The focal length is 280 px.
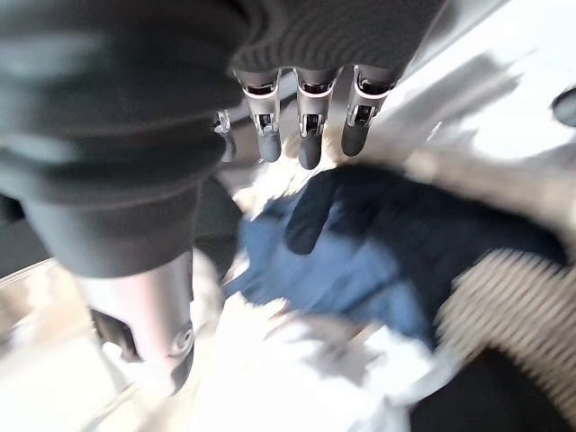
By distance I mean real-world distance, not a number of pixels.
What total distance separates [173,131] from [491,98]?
18.41 inches

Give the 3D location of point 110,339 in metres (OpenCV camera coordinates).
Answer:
(-0.047, 0.032, 0.082)

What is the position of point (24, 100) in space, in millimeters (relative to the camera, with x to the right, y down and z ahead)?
(-39, -20, 44)

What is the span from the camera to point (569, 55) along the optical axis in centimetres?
32.2

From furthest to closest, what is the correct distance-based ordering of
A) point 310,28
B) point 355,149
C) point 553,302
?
point 553,302, point 355,149, point 310,28

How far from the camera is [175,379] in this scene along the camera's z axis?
10.0 centimetres

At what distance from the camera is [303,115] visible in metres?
0.16

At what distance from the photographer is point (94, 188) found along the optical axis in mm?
53

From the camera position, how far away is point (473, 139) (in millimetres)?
397

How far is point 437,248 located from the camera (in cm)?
22.9

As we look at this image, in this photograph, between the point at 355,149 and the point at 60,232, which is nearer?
the point at 60,232

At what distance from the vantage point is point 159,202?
0.208ft

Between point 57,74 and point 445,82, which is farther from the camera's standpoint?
point 445,82

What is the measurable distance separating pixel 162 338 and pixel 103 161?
0.186ft

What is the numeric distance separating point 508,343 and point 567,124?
23.6 centimetres

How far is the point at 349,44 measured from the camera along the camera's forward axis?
0.07 m

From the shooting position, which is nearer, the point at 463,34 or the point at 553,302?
the point at 553,302

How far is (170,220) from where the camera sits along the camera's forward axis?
6.8 centimetres

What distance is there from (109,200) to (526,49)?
495 mm

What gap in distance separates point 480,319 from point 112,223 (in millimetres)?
323

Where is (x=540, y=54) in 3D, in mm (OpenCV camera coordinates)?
(321, -212, 336)

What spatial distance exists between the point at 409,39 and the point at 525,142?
1.361 feet

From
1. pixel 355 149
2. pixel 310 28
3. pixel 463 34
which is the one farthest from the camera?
pixel 463 34
